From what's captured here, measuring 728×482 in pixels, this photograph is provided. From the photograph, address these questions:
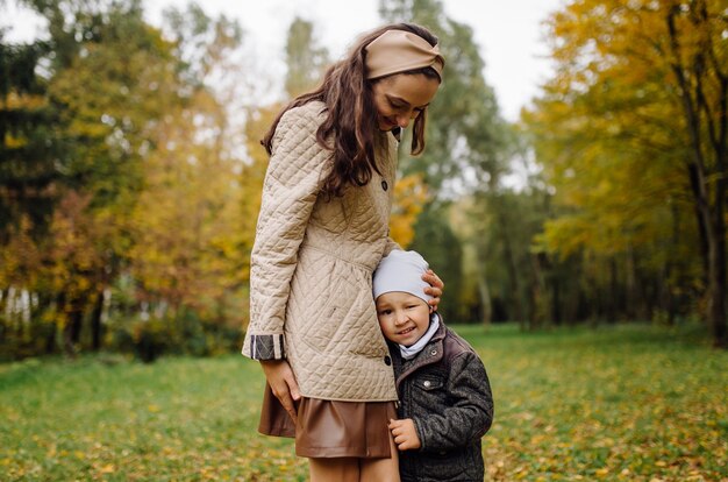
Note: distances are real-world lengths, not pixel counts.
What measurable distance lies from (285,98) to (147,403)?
10.5m

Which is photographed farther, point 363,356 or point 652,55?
point 652,55

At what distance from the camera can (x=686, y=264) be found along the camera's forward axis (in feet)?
65.8

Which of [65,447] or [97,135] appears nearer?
[65,447]

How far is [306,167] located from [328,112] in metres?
0.21

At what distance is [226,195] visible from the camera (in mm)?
17250

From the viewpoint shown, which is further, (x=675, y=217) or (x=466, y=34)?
(x=466, y=34)

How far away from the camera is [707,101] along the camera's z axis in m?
12.8

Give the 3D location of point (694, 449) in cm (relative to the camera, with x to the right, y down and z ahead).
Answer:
(267, 169, 488)

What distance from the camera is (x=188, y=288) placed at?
54.4 ft

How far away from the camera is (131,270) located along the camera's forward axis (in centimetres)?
1662

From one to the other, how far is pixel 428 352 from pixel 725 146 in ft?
42.8

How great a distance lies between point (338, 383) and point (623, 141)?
1356 centimetres

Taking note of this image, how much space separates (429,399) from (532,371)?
10.5 metres

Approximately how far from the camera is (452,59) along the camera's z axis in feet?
80.9

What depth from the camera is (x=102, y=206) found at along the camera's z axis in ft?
62.5

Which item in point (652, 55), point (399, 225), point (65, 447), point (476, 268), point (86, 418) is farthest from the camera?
point (476, 268)

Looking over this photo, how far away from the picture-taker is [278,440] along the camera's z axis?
263 inches

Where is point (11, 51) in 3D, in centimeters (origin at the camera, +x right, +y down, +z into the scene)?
(-657, -352, 1124)

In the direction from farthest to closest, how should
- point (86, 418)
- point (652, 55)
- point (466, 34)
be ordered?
1. point (466, 34)
2. point (652, 55)
3. point (86, 418)

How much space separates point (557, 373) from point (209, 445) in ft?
24.5

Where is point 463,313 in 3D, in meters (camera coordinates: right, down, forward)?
(7.25, 5.30, 44.03)

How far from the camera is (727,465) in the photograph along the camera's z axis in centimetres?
434
